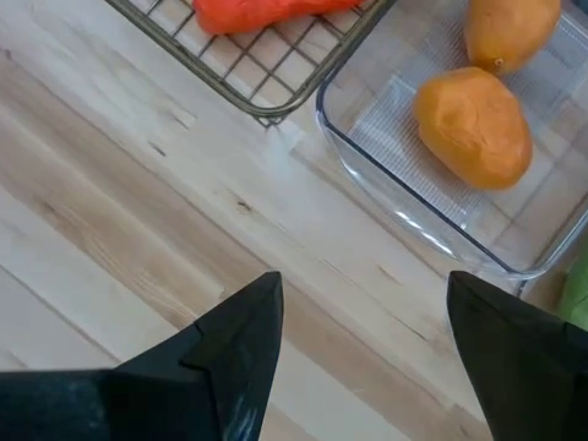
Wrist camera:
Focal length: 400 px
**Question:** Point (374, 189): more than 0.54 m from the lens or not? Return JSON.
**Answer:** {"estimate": false}

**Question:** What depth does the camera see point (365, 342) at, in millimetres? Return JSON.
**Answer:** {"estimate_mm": 299}

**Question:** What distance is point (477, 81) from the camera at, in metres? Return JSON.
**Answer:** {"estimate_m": 0.253}

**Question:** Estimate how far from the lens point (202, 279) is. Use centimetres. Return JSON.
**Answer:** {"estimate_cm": 30.4}

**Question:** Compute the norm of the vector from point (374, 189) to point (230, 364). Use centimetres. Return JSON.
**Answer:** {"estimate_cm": 25.4}

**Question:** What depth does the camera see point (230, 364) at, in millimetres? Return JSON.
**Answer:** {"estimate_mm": 67}

